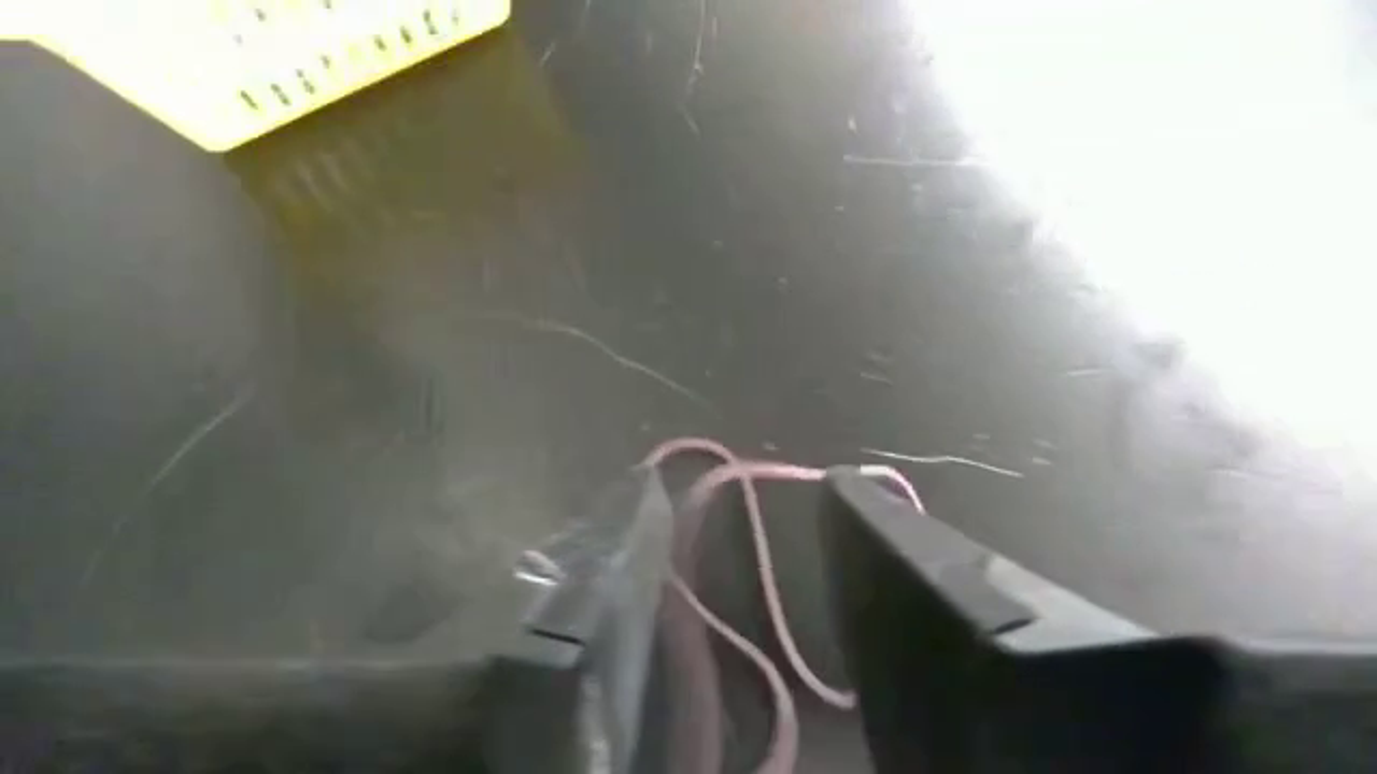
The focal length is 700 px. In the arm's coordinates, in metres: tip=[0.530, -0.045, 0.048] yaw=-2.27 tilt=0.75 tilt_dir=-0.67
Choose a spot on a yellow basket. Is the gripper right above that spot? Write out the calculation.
Yellow basket: pixel (226, 65)
Going straight down, the gripper lands at: (743, 557)
Gap right in the image ≈ -0.122 m
Gap up in the image ≈ 0.111 m
Image right, in the arm's axes = (cos(yaw), sin(yaw)) = (cos(-2.27), sin(-2.27)) = (-0.644, -0.765)
Image up, in the arm's axes = (-sin(yaw), cos(yaw)) = (0.765, -0.644)
Move = gap right × image right + gap up × image up = -0.122 × (-0.644, -0.765) + 0.111 × (0.765, -0.644) = (0.163, 0.022) m
Target = tip + move = (0.530, -0.045) + (0.163, 0.022) = (0.693, -0.023) m
Distance to move = √(0.163² + 0.022²) = 0.164 m
Lined up (within 0.02 m)? 0.164 ≥ 0.02, so no
